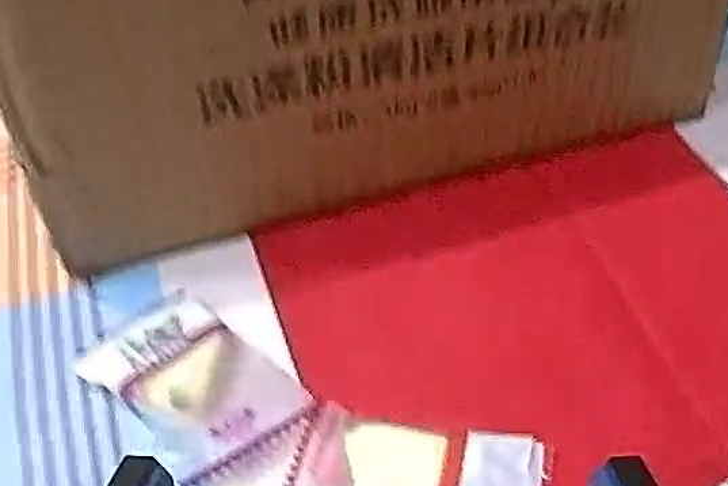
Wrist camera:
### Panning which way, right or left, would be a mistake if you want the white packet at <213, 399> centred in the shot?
right

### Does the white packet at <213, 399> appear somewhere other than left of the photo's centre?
no

